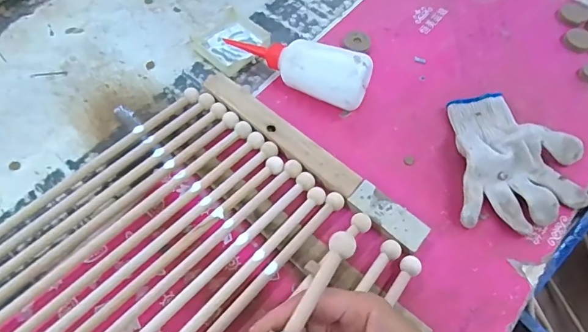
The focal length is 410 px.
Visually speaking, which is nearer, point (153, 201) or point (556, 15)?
point (153, 201)

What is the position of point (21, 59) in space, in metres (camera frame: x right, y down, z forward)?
(-0.332, -0.129, 0.505)

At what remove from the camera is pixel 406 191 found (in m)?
0.443

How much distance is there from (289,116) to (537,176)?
0.914ft

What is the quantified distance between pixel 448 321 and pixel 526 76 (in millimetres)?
325

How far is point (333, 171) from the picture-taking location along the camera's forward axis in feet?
1.406

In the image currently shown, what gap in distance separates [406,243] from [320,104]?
0.190 meters

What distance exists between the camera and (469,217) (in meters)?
0.410

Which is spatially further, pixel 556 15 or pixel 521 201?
pixel 556 15

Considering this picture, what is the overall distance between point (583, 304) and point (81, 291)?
109.1cm

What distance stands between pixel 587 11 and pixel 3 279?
759 millimetres

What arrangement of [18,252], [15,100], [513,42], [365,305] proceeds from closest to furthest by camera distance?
[365,305] → [18,252] → [15,100] → [513,42]

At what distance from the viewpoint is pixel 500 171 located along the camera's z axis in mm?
437

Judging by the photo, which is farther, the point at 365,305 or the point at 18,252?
the point at 18,252

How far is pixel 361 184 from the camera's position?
42.7 cm

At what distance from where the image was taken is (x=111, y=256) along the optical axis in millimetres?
396

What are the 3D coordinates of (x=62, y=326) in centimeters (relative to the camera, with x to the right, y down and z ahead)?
(-20.3, 14.1, 36.4)

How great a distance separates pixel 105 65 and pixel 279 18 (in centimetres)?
22.9

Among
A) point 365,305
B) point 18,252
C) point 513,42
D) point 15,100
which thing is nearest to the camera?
point 365,305

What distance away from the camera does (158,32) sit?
1.744ft

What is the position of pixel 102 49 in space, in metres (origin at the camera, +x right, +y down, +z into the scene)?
(-0.238, -0.144, 0.517)

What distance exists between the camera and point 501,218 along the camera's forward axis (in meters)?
0.419

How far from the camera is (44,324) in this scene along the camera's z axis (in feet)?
1.194
